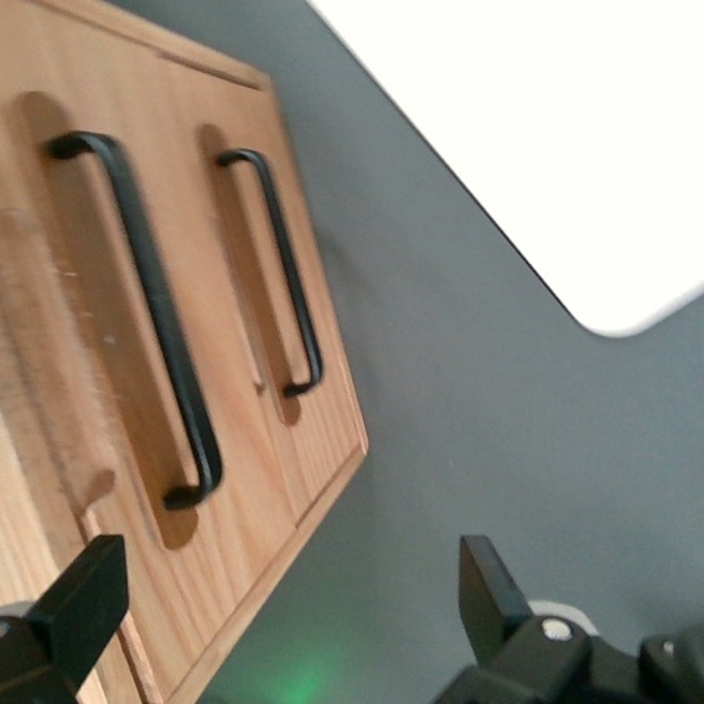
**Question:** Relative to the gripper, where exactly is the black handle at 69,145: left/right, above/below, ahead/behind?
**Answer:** Left by 94 mm, up by 127 mm, forward by 92 mm.

